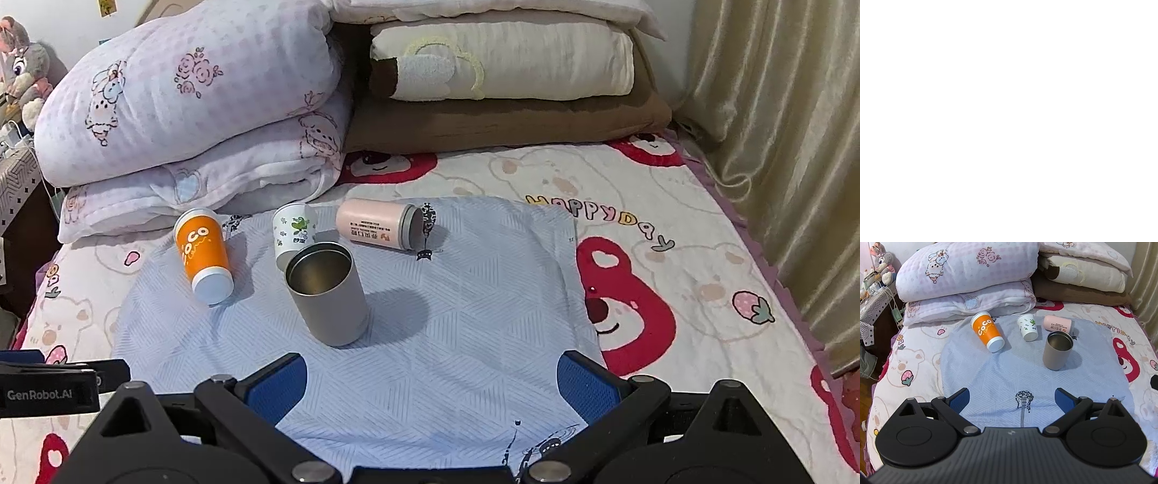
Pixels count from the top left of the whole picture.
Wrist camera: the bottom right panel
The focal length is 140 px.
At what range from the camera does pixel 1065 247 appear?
0.439 metres

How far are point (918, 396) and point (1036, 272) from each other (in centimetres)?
78.2

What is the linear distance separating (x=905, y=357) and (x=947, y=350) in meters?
0.229

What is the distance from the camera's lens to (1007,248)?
0.376 m

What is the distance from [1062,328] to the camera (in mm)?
470

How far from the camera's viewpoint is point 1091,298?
616 millimetres

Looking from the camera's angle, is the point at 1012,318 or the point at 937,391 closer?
the point at 937,391

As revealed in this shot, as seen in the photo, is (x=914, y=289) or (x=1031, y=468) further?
(x=914, y=289)

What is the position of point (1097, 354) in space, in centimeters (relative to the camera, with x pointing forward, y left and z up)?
(44.3, -32.3, 0.6)

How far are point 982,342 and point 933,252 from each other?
0.459 meters

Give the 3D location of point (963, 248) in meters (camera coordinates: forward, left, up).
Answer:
(0.374, 0.173, 0.399)

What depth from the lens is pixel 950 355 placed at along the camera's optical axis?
465 mm

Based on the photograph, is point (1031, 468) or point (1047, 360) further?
point (1047, 360)

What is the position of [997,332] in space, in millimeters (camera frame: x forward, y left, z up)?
(446, 42, 79)

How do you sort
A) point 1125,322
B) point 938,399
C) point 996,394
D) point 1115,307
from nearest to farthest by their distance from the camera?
point 938,399 → point 996,394 → point 1125,322 → point 1115,307

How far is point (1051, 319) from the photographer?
0.476 meters

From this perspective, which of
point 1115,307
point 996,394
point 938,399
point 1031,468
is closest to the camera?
point 1031,468

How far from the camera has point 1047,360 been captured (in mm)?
390

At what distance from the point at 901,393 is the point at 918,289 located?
1.335 ft

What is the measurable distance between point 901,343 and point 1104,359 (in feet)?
2.896

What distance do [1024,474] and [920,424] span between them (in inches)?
2.24

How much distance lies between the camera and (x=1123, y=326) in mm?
559

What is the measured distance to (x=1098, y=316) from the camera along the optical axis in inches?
23.58
